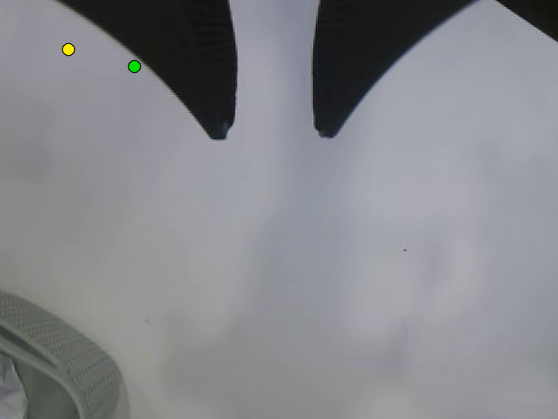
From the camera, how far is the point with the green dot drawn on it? 35.6 cm
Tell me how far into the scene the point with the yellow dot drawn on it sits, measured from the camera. 35.9 cm
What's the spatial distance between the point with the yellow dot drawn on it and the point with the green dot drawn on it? 5.2 cm
